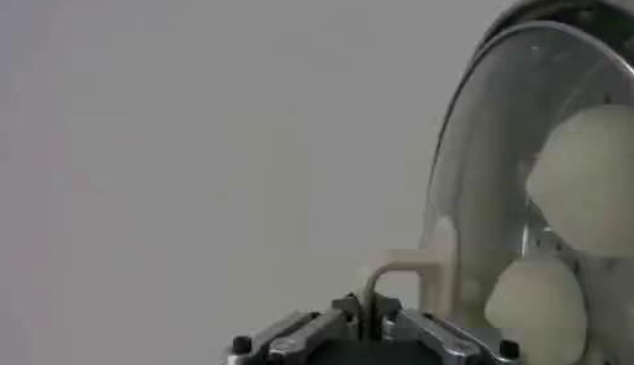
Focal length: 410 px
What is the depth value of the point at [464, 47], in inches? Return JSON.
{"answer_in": 18.4}
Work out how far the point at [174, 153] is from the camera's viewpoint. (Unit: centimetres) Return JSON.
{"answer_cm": 49.5}
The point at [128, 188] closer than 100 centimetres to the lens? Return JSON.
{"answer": true}
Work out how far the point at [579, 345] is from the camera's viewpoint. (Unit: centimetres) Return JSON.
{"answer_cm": 23.7}
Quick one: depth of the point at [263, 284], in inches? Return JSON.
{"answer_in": 19.2}
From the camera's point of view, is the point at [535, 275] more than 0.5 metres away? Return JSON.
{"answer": false}
